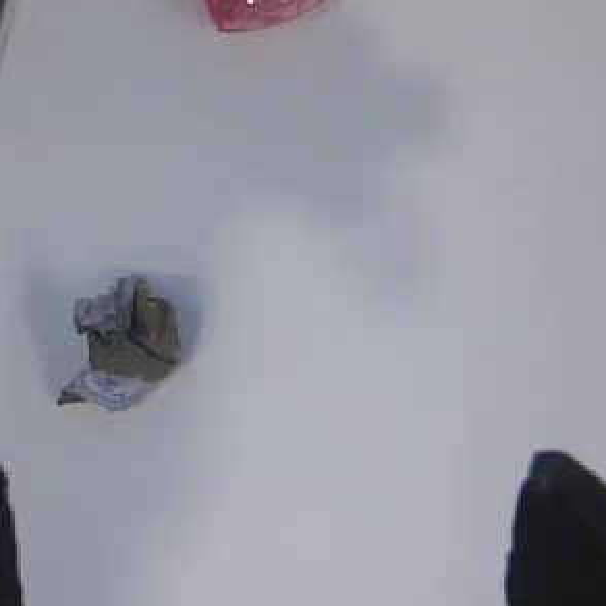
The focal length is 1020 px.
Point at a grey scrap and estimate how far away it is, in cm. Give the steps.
Location: (127, 322)
Edges: (114, 408), (137, 277)
Size in the image = sqrt((137 - 114)**2 + (408 - 277)**2) = 133 px
True size ~ 4.1 cm
Depth = focal length * true size / size in the image = 1020 * 4.1 / 133 = 31.4 cm
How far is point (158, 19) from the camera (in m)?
0.328
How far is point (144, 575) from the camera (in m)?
0.326
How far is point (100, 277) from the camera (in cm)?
32.6
